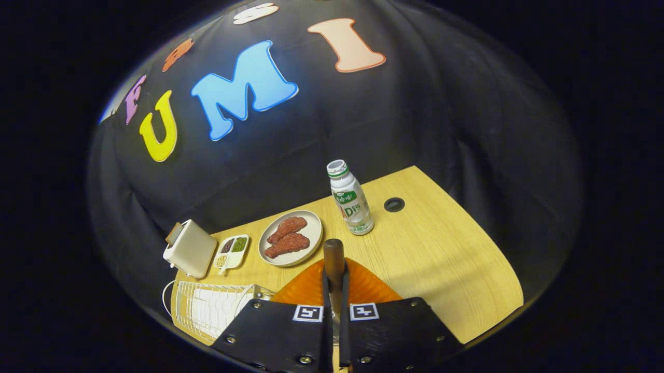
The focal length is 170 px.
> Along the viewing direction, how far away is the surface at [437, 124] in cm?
47.5
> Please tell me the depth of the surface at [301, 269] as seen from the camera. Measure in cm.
34.9
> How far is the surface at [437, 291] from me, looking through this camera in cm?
20.0
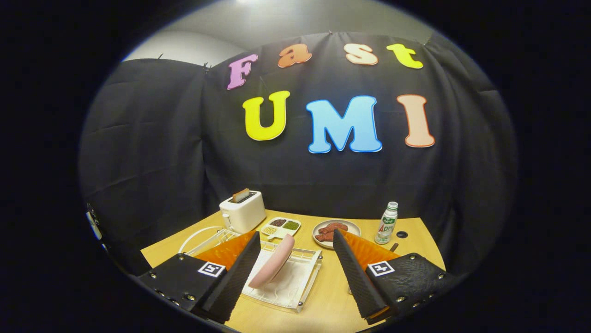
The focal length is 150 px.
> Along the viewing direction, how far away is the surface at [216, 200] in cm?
100.9
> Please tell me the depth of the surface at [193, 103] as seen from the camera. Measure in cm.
84.6
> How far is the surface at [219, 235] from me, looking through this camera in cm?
50.3
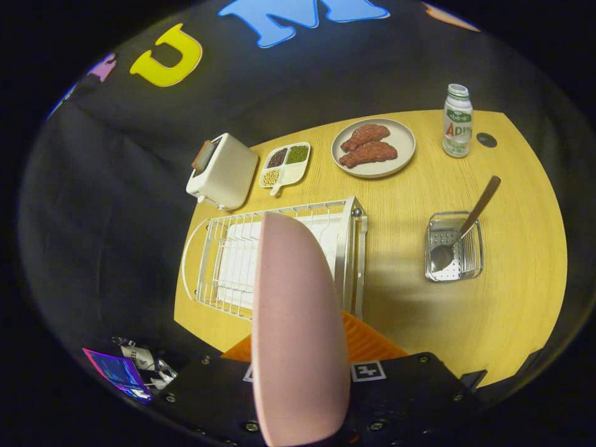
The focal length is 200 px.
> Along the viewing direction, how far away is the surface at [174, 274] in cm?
91.7
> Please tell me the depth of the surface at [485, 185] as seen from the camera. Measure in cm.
26.2
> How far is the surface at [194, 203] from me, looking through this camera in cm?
106.9
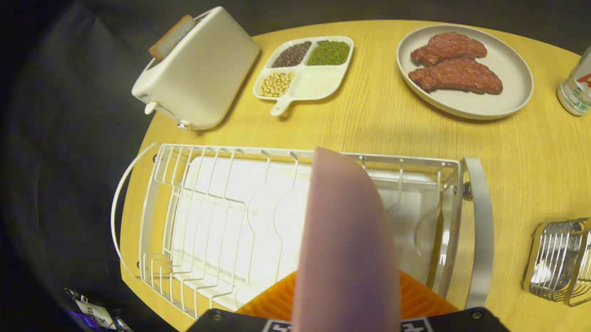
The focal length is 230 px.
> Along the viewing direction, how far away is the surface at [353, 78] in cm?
31.3
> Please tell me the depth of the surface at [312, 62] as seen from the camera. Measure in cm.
34.3
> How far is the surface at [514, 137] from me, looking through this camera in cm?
18.2
